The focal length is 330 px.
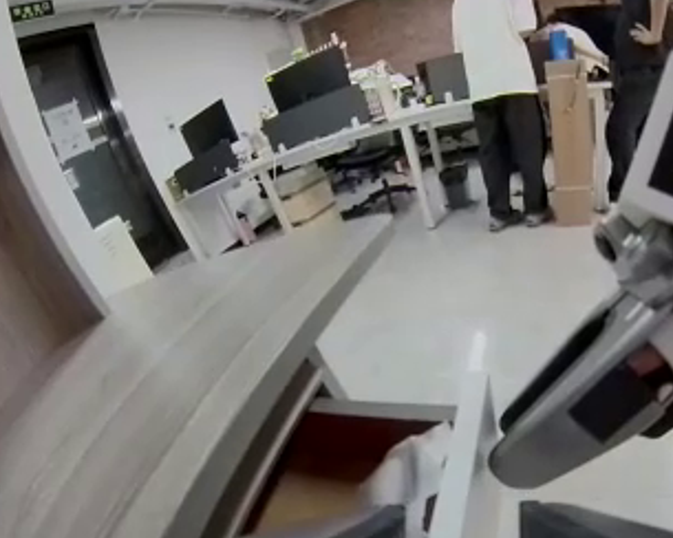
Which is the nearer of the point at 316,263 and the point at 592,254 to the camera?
the point at 316,263

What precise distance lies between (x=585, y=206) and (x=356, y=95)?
149.5 cm

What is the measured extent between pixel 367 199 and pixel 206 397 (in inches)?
130.39

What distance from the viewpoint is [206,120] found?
9.149 ft

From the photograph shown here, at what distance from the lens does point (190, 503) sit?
0.08 m

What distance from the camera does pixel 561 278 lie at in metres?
1.20

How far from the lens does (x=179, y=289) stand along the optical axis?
0.28m

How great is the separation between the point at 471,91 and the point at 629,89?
0.85m

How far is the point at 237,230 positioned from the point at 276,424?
12.677 ft

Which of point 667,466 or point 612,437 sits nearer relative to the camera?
point 612,437

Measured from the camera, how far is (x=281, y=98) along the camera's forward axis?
231.5cm

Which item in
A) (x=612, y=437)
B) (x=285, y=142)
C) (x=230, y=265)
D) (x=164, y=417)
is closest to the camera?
(x=612, y=437)

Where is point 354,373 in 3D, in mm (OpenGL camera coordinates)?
(53, -392, -1237)

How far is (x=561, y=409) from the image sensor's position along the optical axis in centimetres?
9.4

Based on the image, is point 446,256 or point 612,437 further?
point 446,256

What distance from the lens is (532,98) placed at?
1.41 meters

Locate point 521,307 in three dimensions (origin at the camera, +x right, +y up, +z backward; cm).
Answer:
(71.4, -13.2, -115.6)

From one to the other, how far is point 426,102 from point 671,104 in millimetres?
2141

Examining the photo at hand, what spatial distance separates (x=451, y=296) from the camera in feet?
4.67

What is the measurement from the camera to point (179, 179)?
312.5 cm

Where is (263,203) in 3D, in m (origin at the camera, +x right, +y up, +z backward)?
(-0.833, 0.740, -4.048)

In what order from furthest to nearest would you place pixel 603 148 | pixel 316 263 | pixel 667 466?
pixel 603 148 → pixel 667 466 → pixel 316 263

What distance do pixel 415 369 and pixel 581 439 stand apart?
1074mm
